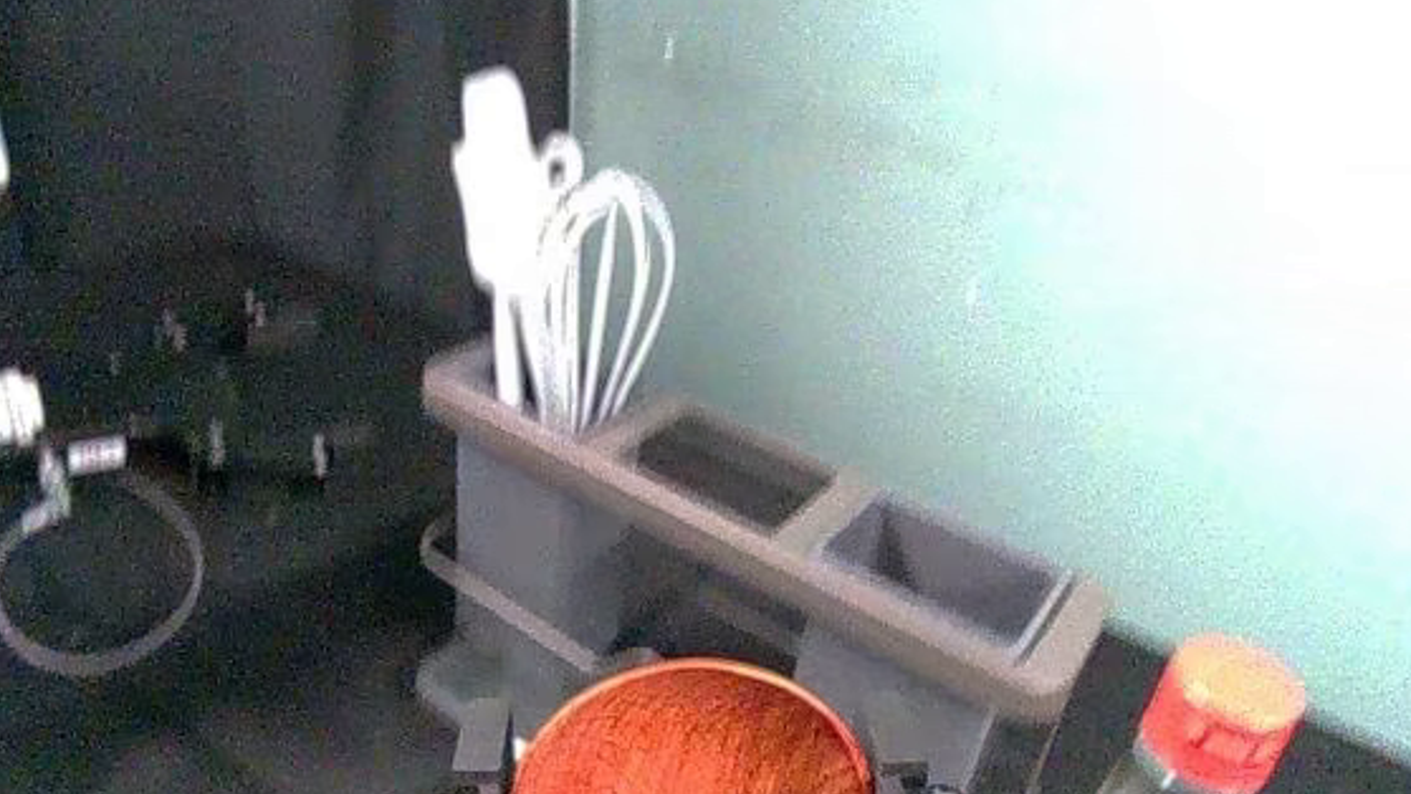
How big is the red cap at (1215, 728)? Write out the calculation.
True size ~ 3.9 cm
Endpoints: (1188, 783), (1256, 647)
Size in the image = sqrt((1256 - 1188)**2 + (783 - 647)**2) = 152 px
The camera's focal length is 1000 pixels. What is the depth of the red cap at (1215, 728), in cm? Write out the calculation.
Distance = focal length * true size / size in the image = 1000 * 3.9 / 152 = 25.7 cm
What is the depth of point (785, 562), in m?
0.286
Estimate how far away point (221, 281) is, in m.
0.815
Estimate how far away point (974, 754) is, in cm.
27.9
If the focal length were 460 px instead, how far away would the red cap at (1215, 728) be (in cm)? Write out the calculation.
Distance = focal length * true size / size in the image = 460 * 3.9 / 152 = 11.8 cm
